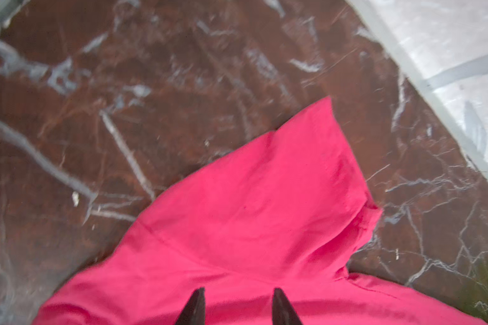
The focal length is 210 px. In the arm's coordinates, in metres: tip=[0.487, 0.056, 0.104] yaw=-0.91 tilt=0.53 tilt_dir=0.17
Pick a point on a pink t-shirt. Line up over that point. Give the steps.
Pink t-shirt: pixel (265, 221)
Going straight down, the gripper lands at: (206, 243)
Error right in the image ~ 0.055 m
Error up in the image ~ 0.014 m
Image right, in the arm's axes = (cos(yaw), sin(yaw)) = (cos(-0.91), sin(-0.91)) = (0.614, -0.790)
Image up, in the arm's axes = (-sin(yaw), cos(yaw)) = (0.790, 0.614)
Move = error right * image right + error up * image up = 0.055 * (0.614, -0.790) + 0.014 * (0.790, 0.614) = (0.045, -0.035) m
Goal = tip + move = (0.487, 0.056) + (0.045, -0.035) = (0.532, 0.021) m
Length of the move = sqrt(0.045**2 + (-0.035)**2) = 0.057 m
Lined up before moving (within 0.02 m)? 0.057 >= 0.02, so no
